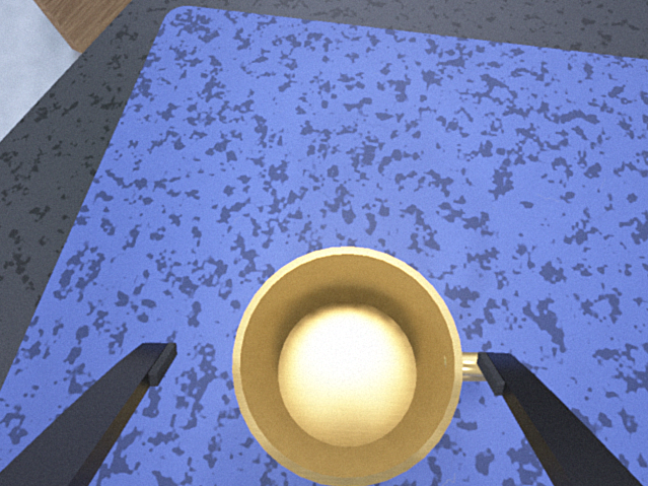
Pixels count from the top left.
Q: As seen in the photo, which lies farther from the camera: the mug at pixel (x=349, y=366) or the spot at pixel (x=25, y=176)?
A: The spot at pixel (x=25, y=176).
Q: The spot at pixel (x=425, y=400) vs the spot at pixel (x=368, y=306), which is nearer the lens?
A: The spot at pixel (x=425, y=400).
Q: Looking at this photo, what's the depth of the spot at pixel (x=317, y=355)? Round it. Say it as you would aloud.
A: Twenty-six centimetres.
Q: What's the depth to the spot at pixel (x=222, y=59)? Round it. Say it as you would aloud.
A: Thirty-five centimetres.
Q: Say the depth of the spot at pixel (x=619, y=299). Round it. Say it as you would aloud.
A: Twenty-six centimetres.
